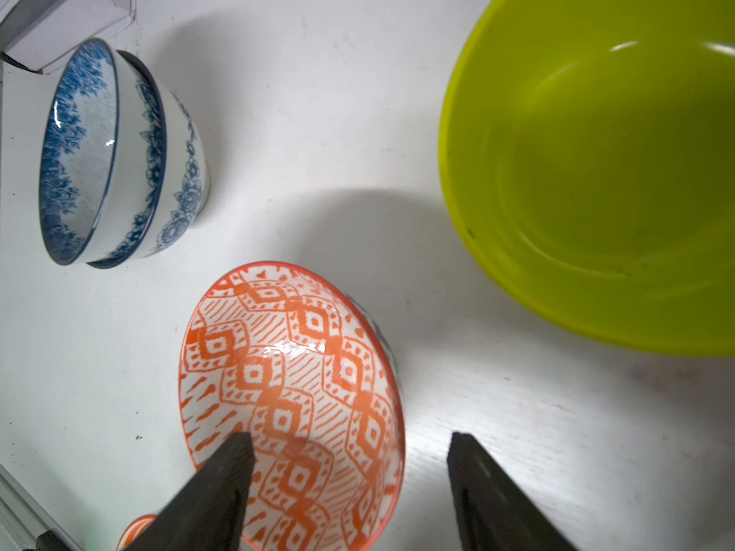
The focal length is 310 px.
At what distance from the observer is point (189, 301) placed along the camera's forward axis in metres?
0.219

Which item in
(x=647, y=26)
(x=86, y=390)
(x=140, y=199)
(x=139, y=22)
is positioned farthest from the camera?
(x=86, y=390)

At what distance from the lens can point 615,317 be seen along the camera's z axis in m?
0.091

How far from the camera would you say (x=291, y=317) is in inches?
6.04

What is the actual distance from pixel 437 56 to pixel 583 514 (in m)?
0.196

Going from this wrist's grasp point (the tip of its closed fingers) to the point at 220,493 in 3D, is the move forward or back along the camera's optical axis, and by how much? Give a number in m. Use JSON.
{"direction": "back", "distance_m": 0.022}

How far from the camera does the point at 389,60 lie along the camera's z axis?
15.9 cm

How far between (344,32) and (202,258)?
0.527ft

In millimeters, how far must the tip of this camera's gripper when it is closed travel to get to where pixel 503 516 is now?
44

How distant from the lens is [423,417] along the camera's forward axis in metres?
0.156

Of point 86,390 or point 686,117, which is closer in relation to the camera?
point 686,117

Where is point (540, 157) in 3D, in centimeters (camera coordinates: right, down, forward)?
(6.6, -4.2, 12.4)

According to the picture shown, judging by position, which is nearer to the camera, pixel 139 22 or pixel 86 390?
pixel 139 22

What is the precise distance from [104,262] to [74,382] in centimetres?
22.5

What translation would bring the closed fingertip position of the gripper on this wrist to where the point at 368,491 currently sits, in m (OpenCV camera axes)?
(0.007, 0.032, 0.032)

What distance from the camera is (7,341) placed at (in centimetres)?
35.3

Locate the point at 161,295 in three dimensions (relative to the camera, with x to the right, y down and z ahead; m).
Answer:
(-0.164, 0.015, 0.232)

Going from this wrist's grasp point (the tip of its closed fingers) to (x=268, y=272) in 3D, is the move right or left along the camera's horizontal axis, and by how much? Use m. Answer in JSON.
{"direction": "left", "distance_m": 0.035}

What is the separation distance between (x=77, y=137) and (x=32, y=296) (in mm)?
260

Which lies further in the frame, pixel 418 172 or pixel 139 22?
pixel 139 22

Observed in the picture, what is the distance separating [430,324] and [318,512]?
3.66 inches

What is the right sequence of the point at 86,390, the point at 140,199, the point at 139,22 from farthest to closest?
the point at 86,390 > the point at 139,22 > the point at 140,199

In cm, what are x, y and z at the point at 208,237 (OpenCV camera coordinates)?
(-11.3, -2.5, 21.1)

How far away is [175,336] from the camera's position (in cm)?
22.6

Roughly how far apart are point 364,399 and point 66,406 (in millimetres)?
347

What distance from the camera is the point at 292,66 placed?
18.2cm

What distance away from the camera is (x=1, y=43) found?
272 millimetres
